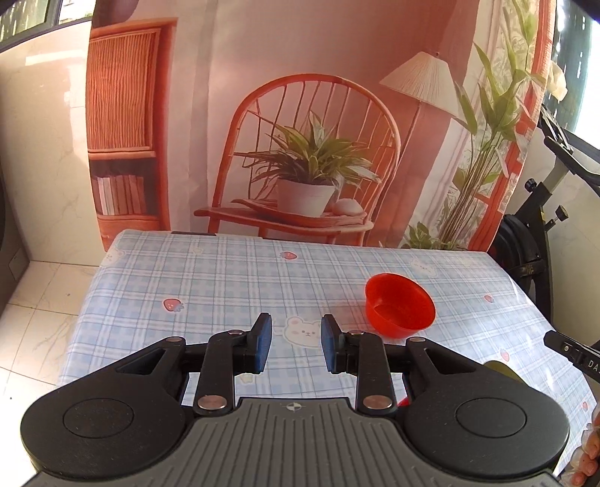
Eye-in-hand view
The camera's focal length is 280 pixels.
1. Tell me how far into the scene point 138,142 sits, measured from the camera.
A. 44.5 centimeters
B. 28.5 centimeters
A
2. What's the camera's distance to point 443,419?
A. 15.1 centimeters
B. 8.6 centimeters
C. 4.9 centimeters
C
3. What's the range from the camera to point 161,175?
A. 49.9 centimeters
B. 28.4 centimeters
C. 87.8 centimeters
A
4. checking depth order, point 264,141 or point 349,188 nearer the camera?
A. point 349,188
B. point 264,141
B
5. By how much does the camera's distance to point 276,157 exceed its distance to point 129,85?
A. 85.0 centimeters
B. 16.1 centimeters
C. 48.8 centimeters
D. 28.1 centimeters
B
6. Not the pixel distance, the real one: how far is point 276,157 from point 129,85?
A. 21.8 centimeters
B. 32.5 centimeters
B
7. Between point 264,141 and point 443,419, what's the distance?
A. 52.8 centimeters
B. 113.9 centimeters
A
